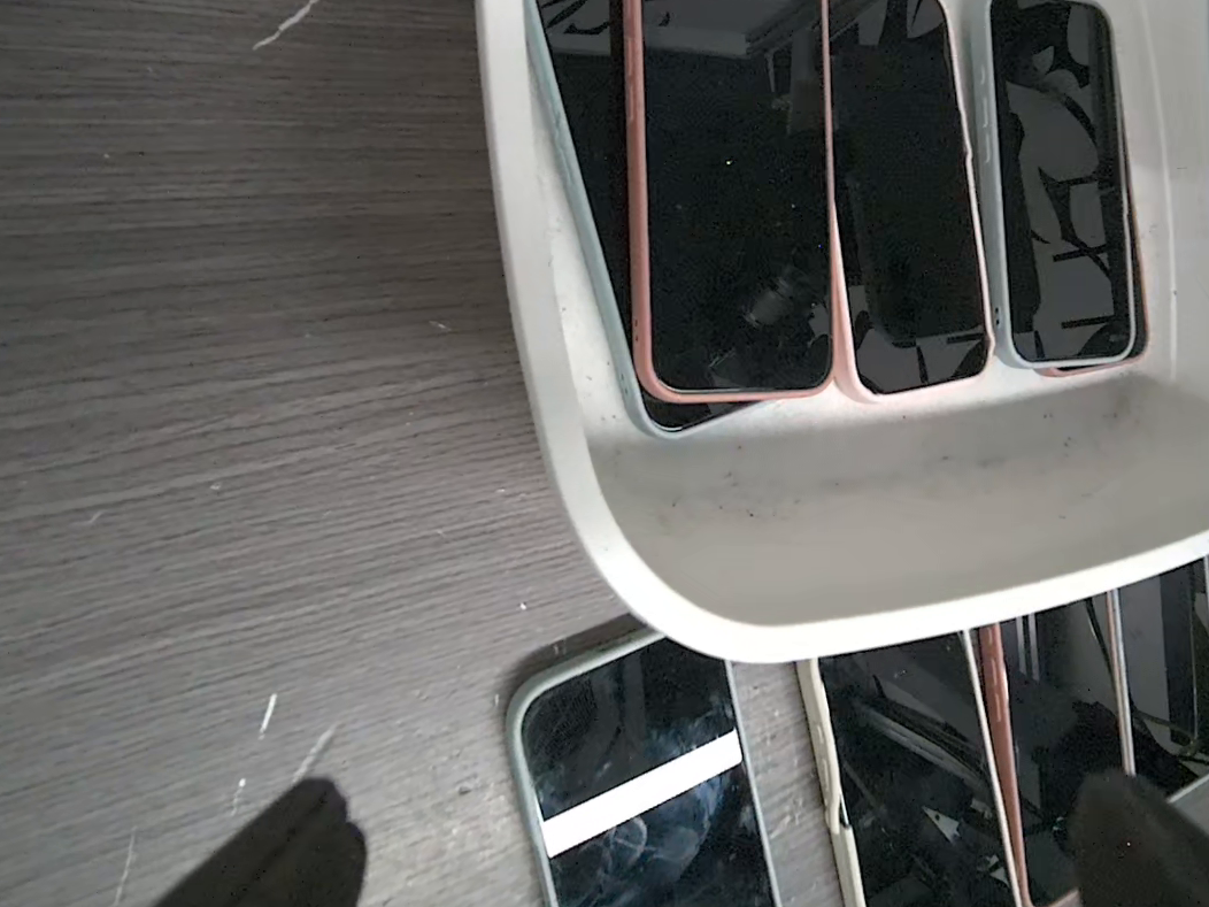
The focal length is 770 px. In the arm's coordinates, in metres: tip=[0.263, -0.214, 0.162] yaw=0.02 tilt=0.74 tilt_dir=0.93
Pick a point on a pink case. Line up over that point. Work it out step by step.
Pink case: pixel (725, 143)
Where the gripper would land: (452, 623)
Offset right in the image ≈ 0.077 m
Offset up in the image ≈ 0.139 m
Image right, in the arm's axes = (cos(yaw), sin(yaw)) = (cos(0.02), sin(0.02)) = (1.000, 0.020)
Image up, in the arm's axes = (-sin(yaw), cos(yaw)) = (-0.020, 1.000)
Move = offset right × image right + offset up × image up = 0.077 × (1.000, 0.020) + 0.139 × (-0.020, 1.000) = (0.074, 0.141) m
New position = tip + move = (0.263, -0.214) + (0.074, 0.141) = (0.337, -0.073) m
Distance to move = √(0.074² + 0.141²) = 0.159 m
Lined up before the move (within 0.02 m)? 0.159 ≥ 0.02, so no
